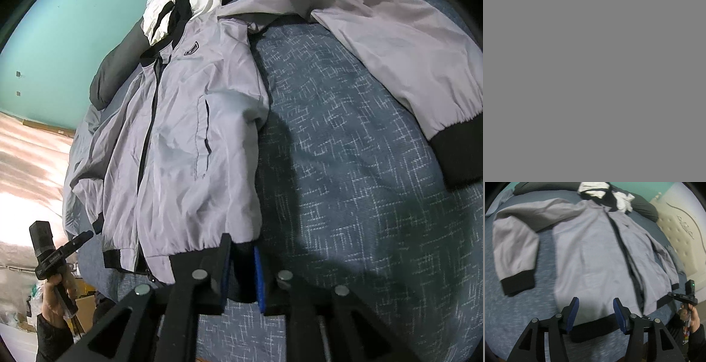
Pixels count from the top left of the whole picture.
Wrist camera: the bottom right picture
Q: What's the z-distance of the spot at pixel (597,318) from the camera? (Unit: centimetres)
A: 16.9 cm
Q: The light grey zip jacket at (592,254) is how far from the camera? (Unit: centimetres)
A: 23.9 cm
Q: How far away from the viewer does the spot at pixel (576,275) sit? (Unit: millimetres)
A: 190 mm
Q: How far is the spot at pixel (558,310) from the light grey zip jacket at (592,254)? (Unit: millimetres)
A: 175 mm
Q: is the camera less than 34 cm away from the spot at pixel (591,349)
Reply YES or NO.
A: YES
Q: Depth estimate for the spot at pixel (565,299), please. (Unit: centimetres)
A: 15.6 cm
